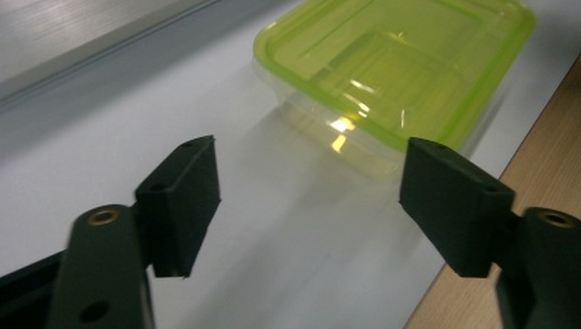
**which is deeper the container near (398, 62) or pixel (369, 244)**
the container near (398, 62)

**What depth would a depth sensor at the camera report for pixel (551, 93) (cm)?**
21.9 centimetres

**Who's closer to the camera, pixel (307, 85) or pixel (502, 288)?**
pixel (502, 288)

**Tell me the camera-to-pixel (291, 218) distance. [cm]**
15.7 centimetres

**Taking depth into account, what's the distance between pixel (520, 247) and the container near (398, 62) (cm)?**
18.7 centimetres

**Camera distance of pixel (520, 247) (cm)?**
6.5 centimetres

